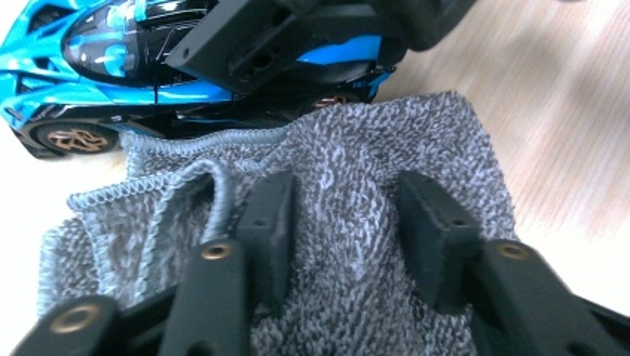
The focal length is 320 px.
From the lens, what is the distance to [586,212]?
12.3 cm

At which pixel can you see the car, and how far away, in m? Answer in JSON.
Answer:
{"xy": [95, 67], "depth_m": 0.106}

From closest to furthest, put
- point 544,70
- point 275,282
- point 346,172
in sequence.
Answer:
point 275,282
point 346,172
point 544,70

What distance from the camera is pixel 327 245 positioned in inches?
3.02

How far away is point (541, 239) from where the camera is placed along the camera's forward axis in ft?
0.388

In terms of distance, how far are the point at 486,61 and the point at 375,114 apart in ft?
0.296

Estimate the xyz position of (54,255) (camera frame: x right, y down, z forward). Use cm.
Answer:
(-6.7, 2.0, 8.3)

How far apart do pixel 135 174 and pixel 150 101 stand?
0.082 ft

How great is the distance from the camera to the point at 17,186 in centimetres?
11.6

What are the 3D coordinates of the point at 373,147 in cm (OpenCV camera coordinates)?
(1.7, -0.9, 9.2)

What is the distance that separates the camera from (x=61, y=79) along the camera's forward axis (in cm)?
10.7

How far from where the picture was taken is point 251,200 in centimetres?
7.7

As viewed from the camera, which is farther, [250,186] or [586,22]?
[586,22]

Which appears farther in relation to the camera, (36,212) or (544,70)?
(544,70)

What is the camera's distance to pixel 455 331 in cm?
7.9

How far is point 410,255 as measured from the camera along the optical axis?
78mm

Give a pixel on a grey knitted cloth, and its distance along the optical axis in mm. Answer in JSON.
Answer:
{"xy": [335, 184], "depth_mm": 83}

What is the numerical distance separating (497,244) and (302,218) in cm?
4.3

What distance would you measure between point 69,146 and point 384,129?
0.358 ft
